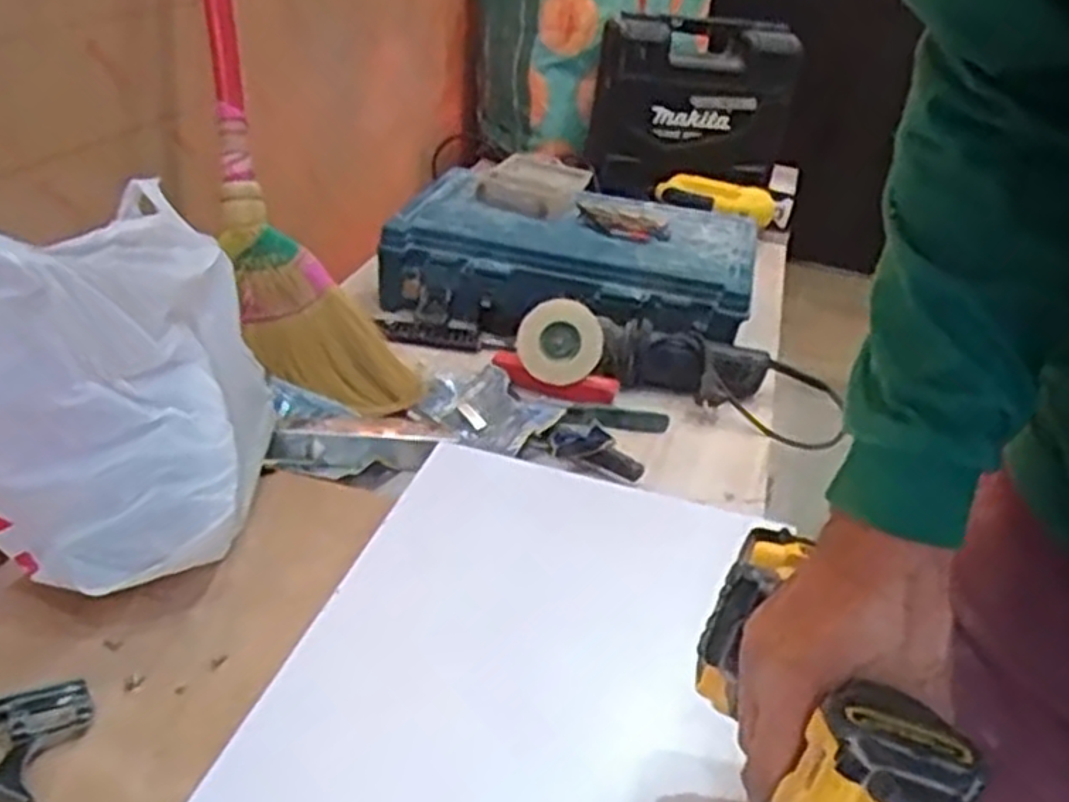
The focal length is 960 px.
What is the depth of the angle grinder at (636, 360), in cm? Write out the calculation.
Endpoints: (517, 329), (755, 393)
True size: about 28.9 cm
Apparent size = sqrt((755 - 517)^2 + (393 - 329)^2) = 246 px
Distance = focal length * true size / apparent size = 960 * 28.9 / 246 = 112.8 cm
